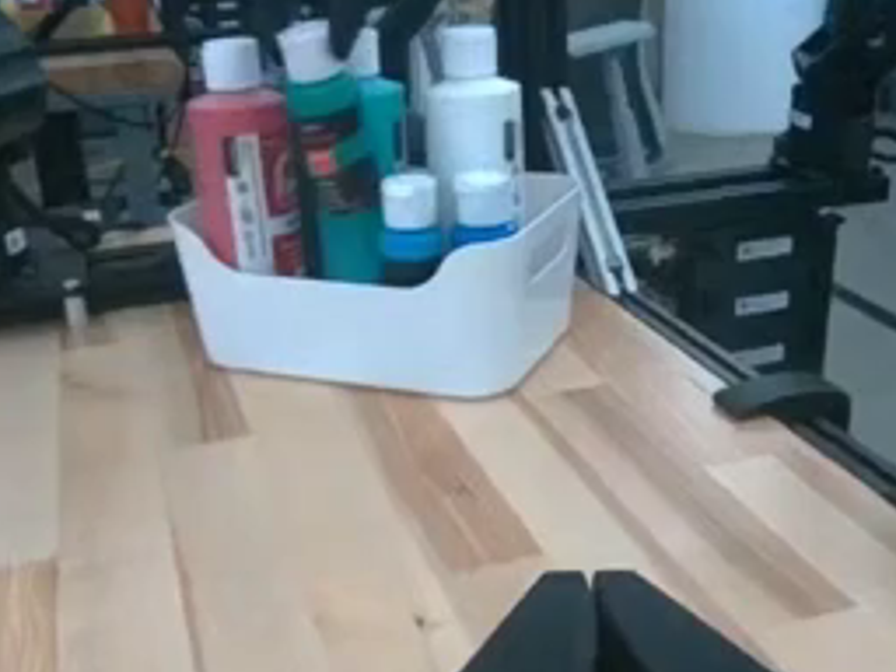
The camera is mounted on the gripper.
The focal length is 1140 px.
Would the red bottle at pixel (236,117) make it through a 100 millimetres-wide passage? Reply YES or NO. YES
Tell me how long the red bottle at pixel (236,117) is, end to end. Roughly is fine. Say it as you would aloud. one hundred fourteen millimetres
Report the point-to-point distance between the cap at pixel (407,190) and the teal paint bottle at pixel (323,85). Roughly is fine. Say it as you would aloud. sixty-seven millimetres
Estimate the true distance between the white bottle at pixel (477,99) and the red bottle at pixel (236,117). Roughly is fine. Say it as you would aloud. one hundred eighteen millimetres
Camera-to-red bottle at pixel (236,117) range? Roughly is fine. Say it as you would aloud. five hundred fifty-four millimetres
